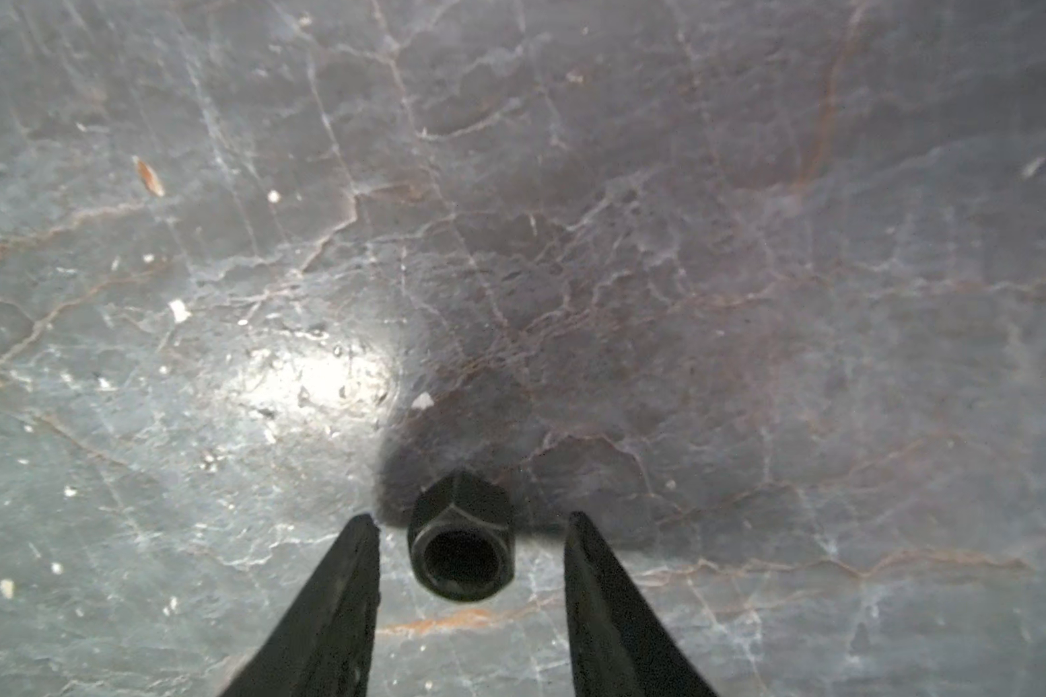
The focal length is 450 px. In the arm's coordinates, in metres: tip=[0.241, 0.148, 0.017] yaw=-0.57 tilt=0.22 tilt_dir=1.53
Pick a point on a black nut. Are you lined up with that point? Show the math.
Black nut: at (462, 515)
Spot straight below the gripper: (466, 547)
Offset right in the picture ≈ -0.001 m
Offset up in the picture ≈ 0.010 m
Picture right, in the arm's axes = (cos(yaw), sin(yaw)) = (cos(-0.57), sin(-0.57)) = (0.842, -0.540)
Picture up, in the arm's axes = (-sin(yaw), cos(yaw)) = (0.540, 0.842)
Move = offset right * picture right + offset up * picture up = -0.001 * (0.842, -0.540) + 0.010 * (0.540, 0.842) = (0.005, 0.009) m
New position = tip + move = (0.241, 0.148) + (0.005, 0.009) = (0.246, 0.157) m
Distance to move = sqrt(0.005^2 + 0.009^2) = 0.010 m
Lined up (within 0.02 m)? 0.010 < 0.02, so yes
